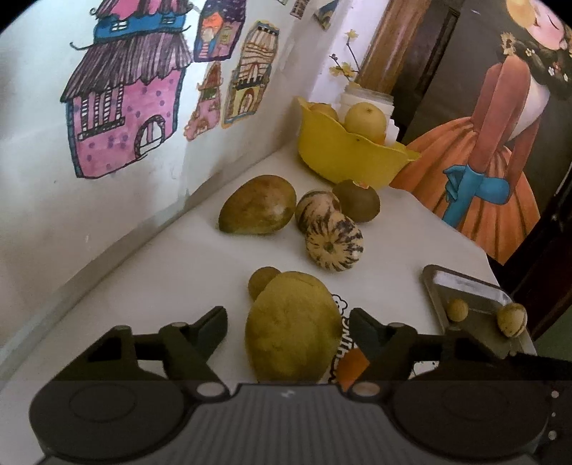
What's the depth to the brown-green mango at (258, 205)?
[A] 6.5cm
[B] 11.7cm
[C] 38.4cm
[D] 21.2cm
D
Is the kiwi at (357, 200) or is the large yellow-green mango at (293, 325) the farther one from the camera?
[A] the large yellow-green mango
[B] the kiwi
B
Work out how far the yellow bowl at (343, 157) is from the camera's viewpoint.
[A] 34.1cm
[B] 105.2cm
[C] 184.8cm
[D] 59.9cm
A
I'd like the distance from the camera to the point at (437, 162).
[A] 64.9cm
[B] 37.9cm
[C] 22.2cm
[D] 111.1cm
A
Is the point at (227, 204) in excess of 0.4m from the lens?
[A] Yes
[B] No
B
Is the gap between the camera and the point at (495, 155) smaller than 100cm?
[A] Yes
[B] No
A
